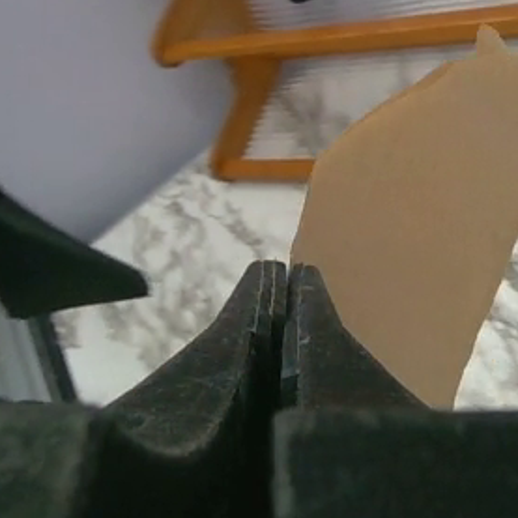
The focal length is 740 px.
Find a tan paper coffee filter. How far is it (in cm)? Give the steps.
Pixel: (421, 193)
Opposite edges: (319, 159), (514, 239)
Size in pixels = √((514 − 319)² + (239 − 159)²) = 211 px
Actual size ≈ 5.2 cm
Depth = focal length × actual size ÷ size in pixels = 740 × 5.2 ÷ 211 = 18.2 cm
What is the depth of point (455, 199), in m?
0.177
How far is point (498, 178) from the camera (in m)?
0.180
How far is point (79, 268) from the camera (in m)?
0.342
